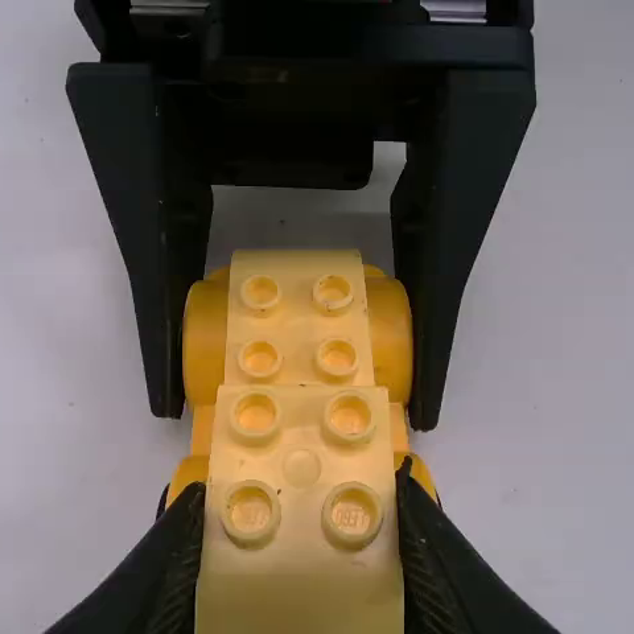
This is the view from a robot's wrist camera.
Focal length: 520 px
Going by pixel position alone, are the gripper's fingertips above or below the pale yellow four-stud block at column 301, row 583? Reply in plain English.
The gripper's fingertips appear above the pale yellow four-stud block at column 301, row 583 in the image.
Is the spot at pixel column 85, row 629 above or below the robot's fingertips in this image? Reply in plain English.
The spot at pixel column 85, row 629 appears below the robot's fingertips in the image.
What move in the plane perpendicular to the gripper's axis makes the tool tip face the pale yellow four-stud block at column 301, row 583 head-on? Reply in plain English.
Correction is 0.0 centimeters to the left and 0.1 centimeters down.
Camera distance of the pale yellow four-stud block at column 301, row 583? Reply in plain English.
About 8.2 centimeters from the camera.
